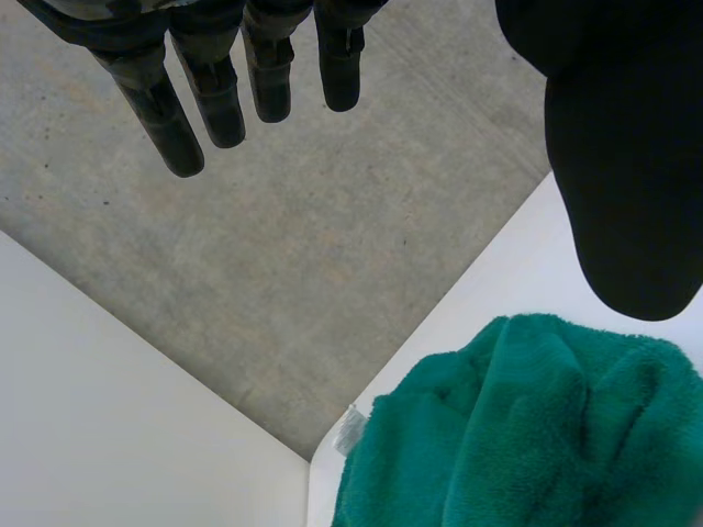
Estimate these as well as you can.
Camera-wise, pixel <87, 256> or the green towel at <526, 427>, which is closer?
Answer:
the green towel at <526, 427>
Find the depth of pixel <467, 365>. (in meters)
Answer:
around 0.355 m
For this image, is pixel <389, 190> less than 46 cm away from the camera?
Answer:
no
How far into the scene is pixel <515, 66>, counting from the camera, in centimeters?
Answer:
around 63.1 cm
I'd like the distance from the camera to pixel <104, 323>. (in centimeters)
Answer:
around 59.0 cm
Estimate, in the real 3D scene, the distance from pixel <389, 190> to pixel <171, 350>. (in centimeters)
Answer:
around 40.4 cm
